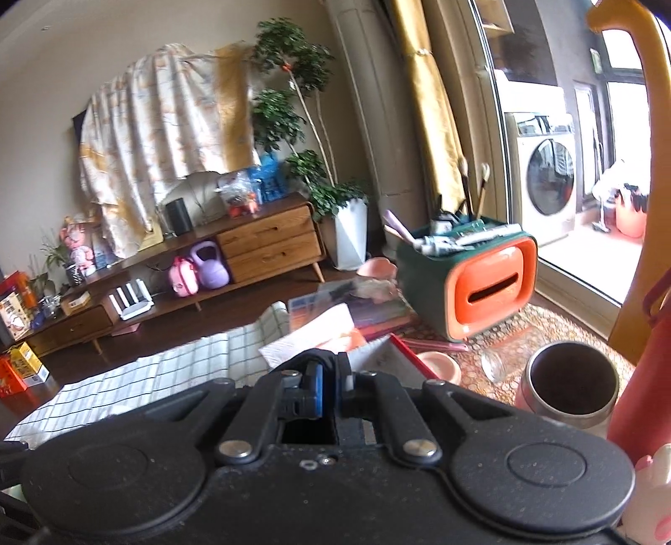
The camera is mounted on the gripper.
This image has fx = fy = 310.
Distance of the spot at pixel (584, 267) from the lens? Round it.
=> The camera is 130 cm from the spot at pixel (584, 267).
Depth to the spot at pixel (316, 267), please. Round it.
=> The spot at pixel (316, 267) sits about 173 cm away.
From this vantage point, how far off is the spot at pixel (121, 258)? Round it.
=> Maybe 161 cm.
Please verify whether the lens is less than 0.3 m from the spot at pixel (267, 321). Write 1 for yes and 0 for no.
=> 0
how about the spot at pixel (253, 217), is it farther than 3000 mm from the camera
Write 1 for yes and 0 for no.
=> 0
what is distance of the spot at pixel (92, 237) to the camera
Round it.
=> That's 157 cm.
